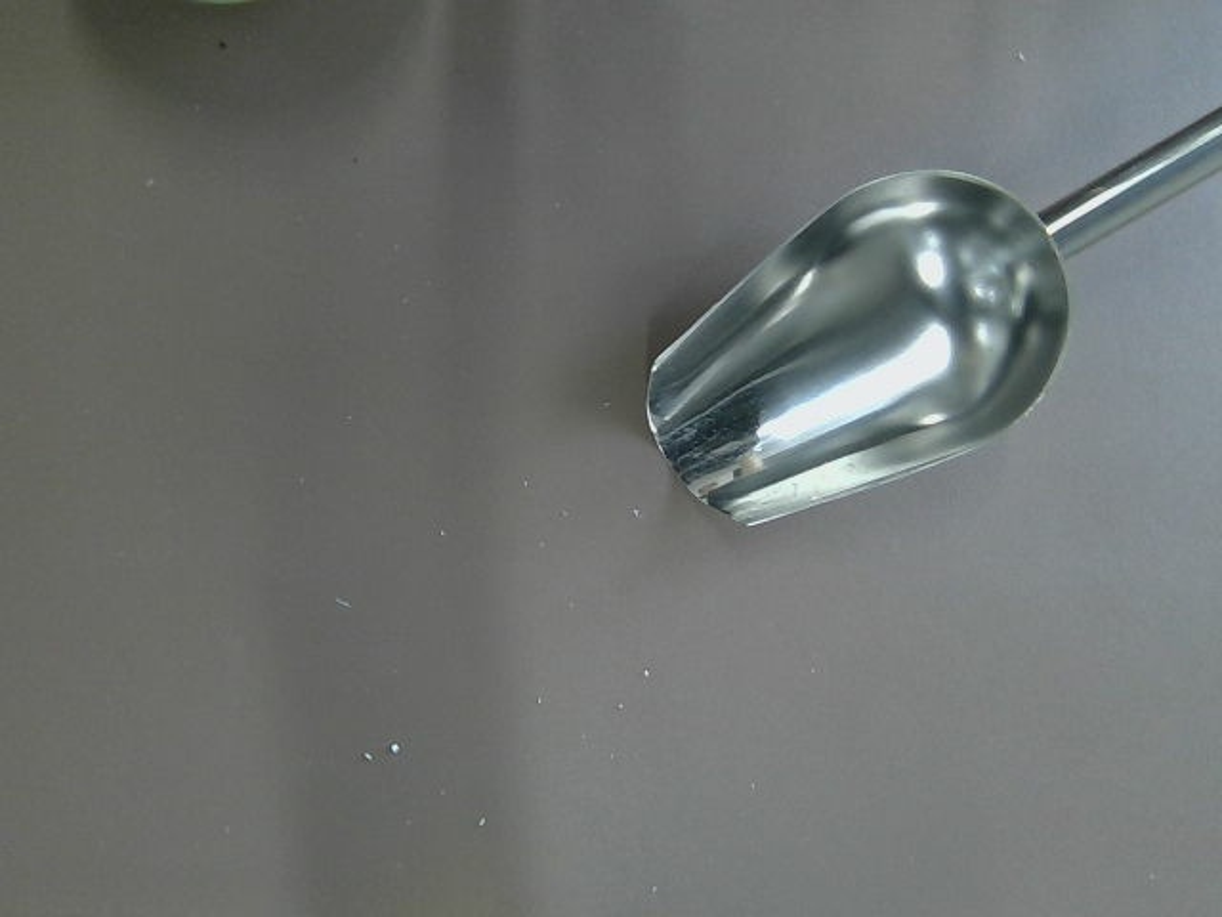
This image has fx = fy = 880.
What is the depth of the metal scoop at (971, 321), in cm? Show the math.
Actual size ≈ 9.5 cm
Edge pixels: (865, 184), (1034, 403)
Size in the image = √((1034 - 865)² + (403 - 184)²) = 277 px
Depth = focal length × actual size / size in the image = 880 × 9.5 / 277 = 30.2 cm
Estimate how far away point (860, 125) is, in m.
0.332
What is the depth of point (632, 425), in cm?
33.8
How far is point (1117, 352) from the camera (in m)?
0.337
